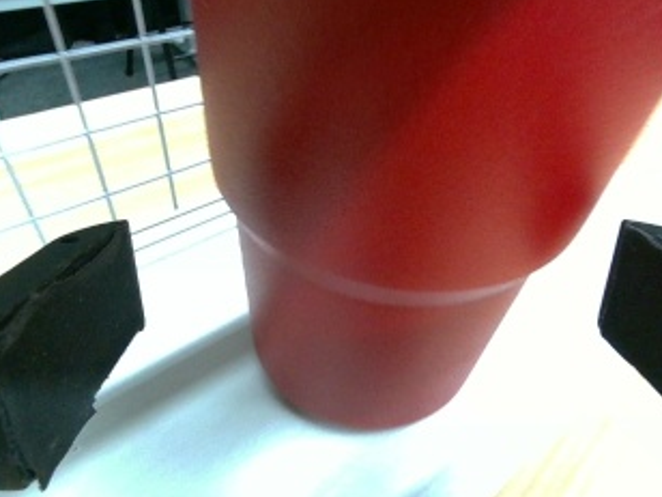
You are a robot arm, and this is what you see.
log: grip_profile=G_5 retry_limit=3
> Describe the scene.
A red tumbler-like container stands on a pale surface, between two dark gripper fingers at the sides of the view. A metal wire grid is behind it on the left, with light wood-look areas and a dark background beyond.
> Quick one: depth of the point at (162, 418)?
5.6in
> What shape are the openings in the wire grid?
Roughly rectangular
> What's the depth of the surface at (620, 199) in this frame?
10.0in
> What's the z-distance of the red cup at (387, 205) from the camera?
2.8in
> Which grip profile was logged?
G_5
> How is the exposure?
The pale surface is very bright and washed out in places.
